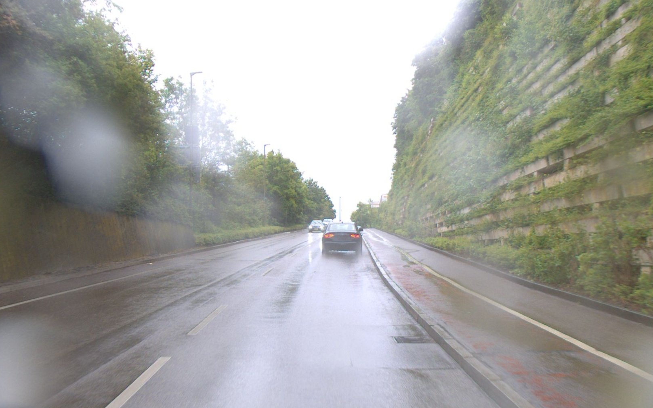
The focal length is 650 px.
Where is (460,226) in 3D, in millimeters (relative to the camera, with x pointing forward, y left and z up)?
(29404, -6010, -972)

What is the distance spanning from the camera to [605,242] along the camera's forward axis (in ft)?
35.0

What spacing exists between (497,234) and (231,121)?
22.7 metres

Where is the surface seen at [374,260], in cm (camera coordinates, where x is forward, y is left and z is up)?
(2334, -171, -194)

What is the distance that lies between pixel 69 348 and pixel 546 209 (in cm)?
1234

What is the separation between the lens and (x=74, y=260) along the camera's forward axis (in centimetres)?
1702

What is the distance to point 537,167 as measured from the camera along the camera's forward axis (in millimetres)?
18539

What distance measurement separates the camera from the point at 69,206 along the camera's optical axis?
1748 cm

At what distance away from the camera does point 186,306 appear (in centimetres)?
1112

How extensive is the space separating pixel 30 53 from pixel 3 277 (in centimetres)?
446

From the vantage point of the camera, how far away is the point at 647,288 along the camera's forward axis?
9349mm

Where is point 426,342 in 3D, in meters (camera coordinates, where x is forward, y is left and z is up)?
(8.17, -1.26, -1.66)

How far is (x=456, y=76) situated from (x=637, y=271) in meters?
39.3

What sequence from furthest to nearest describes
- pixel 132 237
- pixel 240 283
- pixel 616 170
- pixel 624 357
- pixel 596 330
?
pixel 132 237, pixel 240 283, pixel 616 170, pixel 596 330, pixel 624 357

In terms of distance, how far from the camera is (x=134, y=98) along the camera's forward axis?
15.3 m

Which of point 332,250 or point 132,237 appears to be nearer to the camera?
point 132,237

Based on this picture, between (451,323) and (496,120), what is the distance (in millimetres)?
21038

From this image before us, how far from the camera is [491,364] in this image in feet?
21.1

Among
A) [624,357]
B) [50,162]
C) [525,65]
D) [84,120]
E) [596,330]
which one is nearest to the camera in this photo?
[624,357]

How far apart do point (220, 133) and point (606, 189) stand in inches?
1308

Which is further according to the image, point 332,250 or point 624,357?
point 332,250

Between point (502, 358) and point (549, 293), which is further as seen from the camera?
point (549, 293)

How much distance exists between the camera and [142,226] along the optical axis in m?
23.3
